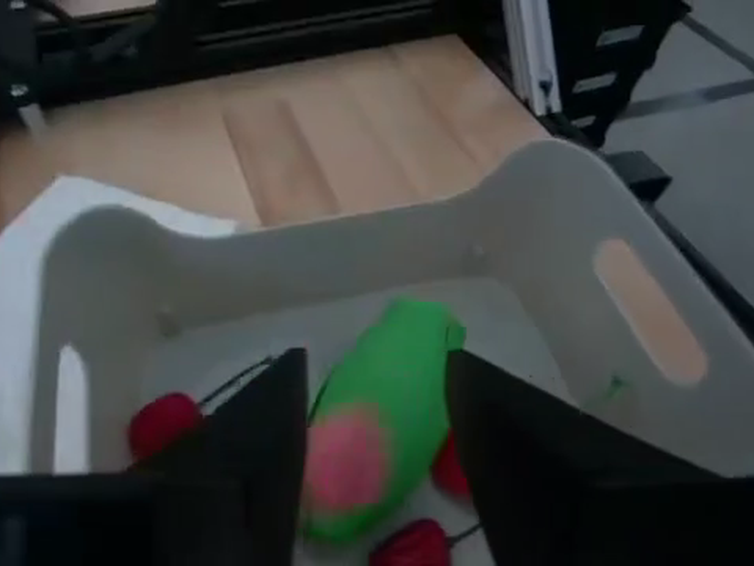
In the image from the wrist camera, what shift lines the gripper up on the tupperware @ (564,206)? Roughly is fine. Right: 83 millimeters, up: 16 millimeters.
